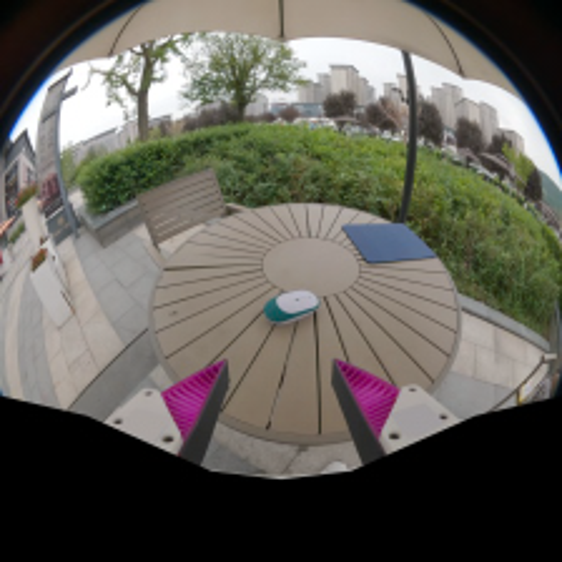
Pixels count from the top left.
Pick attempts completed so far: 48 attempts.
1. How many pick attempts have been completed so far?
So far, 48 attempts have been completed.
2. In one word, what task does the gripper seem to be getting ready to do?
Grasping
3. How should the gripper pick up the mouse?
Gently, by its two long sides.
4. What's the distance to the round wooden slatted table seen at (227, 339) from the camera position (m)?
0.361
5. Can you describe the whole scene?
A two-fingered gripper with bright pink inner surfaces reaches over a round slatted table outdoors, under an umbrella. A white and teal computer mouse and a flat blue item rest on the table. Behind it are a bench, green bushes, trees and tall buildings.
